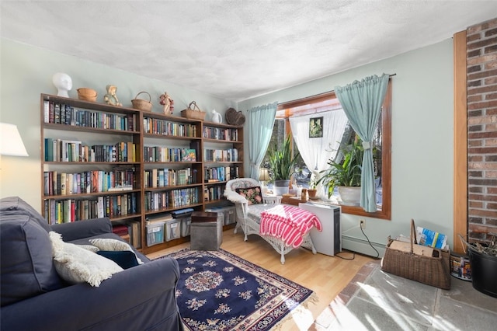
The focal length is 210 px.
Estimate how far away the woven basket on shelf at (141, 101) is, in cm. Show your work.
Edge pixels: (131, 101), (151, 101)
Real span ≈ 26.7 cm
Span in pixels = 151 - 131 = 20 px
Distance from the camera = focal length × real span / span in pixels = 210 × 26.7 / 20 = 280.4 cm
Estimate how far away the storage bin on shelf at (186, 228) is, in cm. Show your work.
Edge pixels: (185, 217), (185, 236)
Real span ≈ 29.4 cm
Span in pixels = 236 - 217 = 19 px
Distance from the camera = focal length × real span / span in pixels = 210 × 29.4 / 19 = 324.9 cm
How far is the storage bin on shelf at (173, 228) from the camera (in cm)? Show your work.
Edge pixels: (172, 219), (172, 240)
Real span ≈ 30.4 cm
Span in pixels = 240 - 219 = 21 px
Distance from the camera = focal length × real span / span in pixels = 210 × 30.4 / 21 = 304.0 cm
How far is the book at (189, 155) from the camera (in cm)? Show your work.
Edge pixels: (181, 155), (196, 155)
Real span ≈ 23.9 cm
Span in pixels = 196 - 181 = 15 px
Distance from the camera = focal length × real span / span in pixels = 210 × 23.9 / 15 = 334.6 cm
